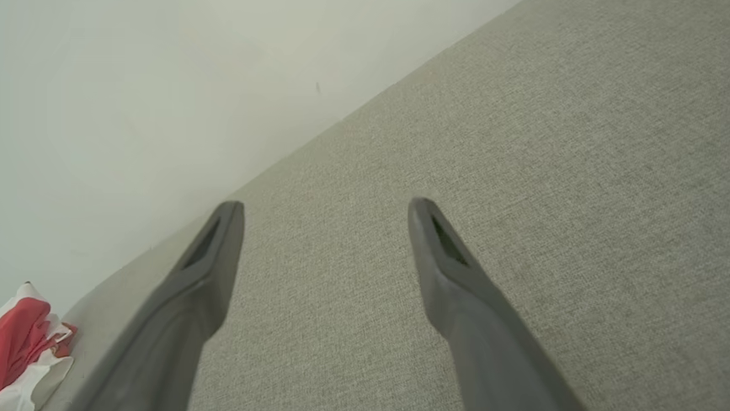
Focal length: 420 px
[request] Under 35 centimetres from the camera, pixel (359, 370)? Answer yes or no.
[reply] Yes
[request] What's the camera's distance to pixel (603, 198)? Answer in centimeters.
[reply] 20.0 centimetres
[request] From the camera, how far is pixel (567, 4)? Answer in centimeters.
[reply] 33.7 centimetres
